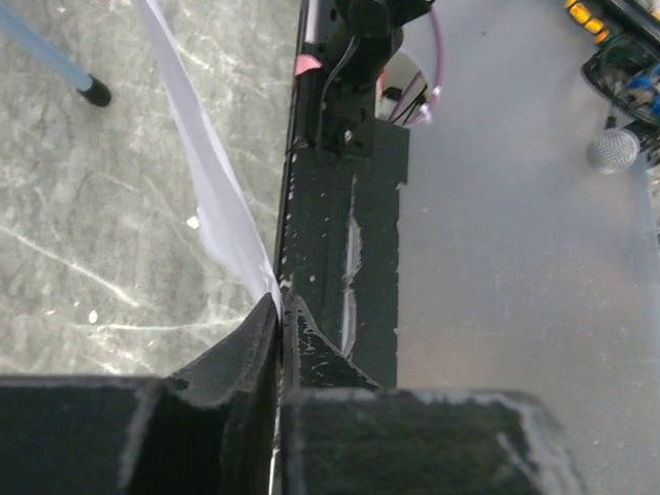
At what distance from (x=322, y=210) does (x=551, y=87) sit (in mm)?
387

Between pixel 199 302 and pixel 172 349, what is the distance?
4.1 cm

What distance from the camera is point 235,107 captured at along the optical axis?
410mm

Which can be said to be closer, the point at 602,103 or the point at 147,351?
the point at 147,351

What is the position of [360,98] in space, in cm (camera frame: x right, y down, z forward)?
(3.0, -15.0, 45.2)

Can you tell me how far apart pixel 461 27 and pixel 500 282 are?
1.040ft

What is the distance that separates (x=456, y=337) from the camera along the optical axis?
439 mm

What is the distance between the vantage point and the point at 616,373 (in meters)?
0.51

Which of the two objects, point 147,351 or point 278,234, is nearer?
point 147,351

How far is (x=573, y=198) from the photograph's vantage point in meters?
0.56

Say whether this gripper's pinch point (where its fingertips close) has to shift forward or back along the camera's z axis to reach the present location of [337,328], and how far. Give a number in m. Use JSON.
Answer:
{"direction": "forward", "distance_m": 0.243}

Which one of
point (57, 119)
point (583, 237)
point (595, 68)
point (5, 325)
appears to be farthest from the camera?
point (595, 68)

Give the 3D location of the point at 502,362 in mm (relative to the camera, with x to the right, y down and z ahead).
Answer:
(171, 115, 454)

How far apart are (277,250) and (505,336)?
25.2 cm

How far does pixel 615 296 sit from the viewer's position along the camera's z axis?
21.47 inches

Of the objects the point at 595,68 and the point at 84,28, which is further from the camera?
the point at 595,68

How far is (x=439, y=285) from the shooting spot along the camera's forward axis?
446 mm

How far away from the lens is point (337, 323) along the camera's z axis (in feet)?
1.29

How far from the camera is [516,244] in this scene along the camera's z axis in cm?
50.1

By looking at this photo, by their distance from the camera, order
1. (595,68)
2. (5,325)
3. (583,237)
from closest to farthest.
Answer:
1. (5,325)
2. (583,237)
3. (595,68)

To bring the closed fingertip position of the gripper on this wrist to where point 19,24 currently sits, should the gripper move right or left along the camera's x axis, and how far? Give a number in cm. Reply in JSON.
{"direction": "left", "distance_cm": 17.7}

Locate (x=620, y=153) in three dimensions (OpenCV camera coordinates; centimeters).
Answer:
(33.5, -10.9, 53.4)

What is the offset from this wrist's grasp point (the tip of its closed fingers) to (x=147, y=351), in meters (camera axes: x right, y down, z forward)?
(-0.123, 0.060, 0.180)

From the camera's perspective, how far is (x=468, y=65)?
1.784 feet

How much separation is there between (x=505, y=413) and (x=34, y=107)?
16.24 inches

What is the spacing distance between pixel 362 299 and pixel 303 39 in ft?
0.90

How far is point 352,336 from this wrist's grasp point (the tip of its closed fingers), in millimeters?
255
